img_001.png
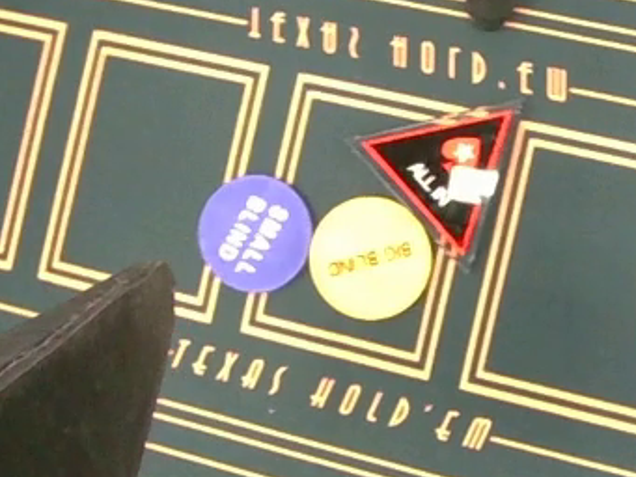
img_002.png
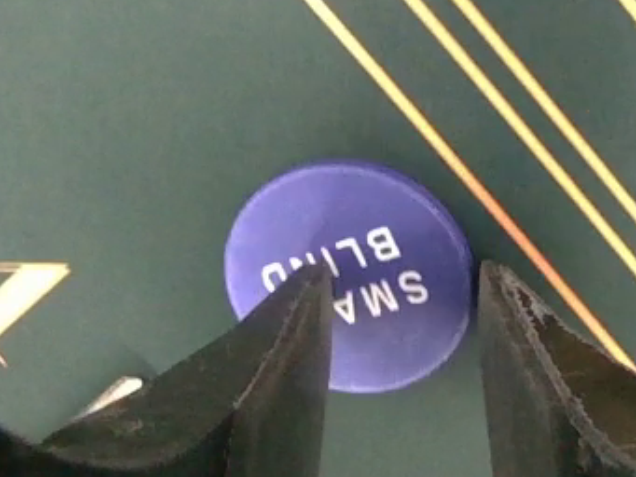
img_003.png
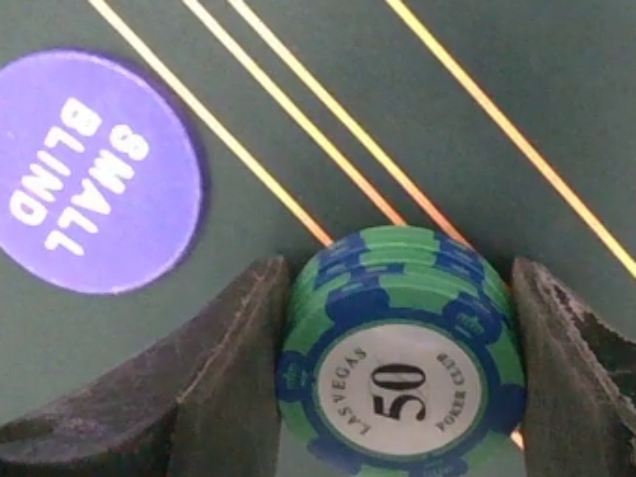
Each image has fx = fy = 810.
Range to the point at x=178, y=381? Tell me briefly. It's 9.2 centimetres away.
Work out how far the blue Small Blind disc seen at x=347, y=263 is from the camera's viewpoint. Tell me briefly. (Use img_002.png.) It's about 14.4 centimetres away.
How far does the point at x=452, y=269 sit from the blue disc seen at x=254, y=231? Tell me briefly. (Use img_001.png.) 8.1 centimetres or so.
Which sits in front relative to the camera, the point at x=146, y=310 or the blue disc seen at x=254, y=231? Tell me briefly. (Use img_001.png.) The point at x=146, y=310 is nearer the lens.
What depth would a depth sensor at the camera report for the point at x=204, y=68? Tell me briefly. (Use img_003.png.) Roughly 14.7 centimetres.
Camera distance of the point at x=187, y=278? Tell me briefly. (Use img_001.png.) Approximately 34.3 centimetres.
